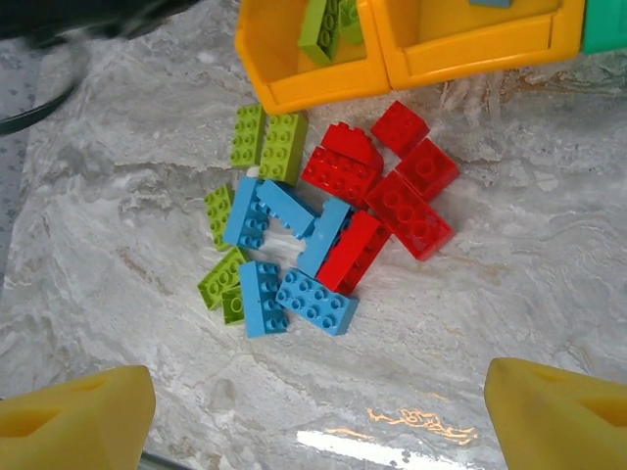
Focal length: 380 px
1. how far is the red legos in front of gripper along the direction its pointing
Reply in plain English.
About 20.2 cm along the axis.
2. How far does the red legos sit to either side of the jaws? Reply in plain English.
Probably 5.7 cm right.
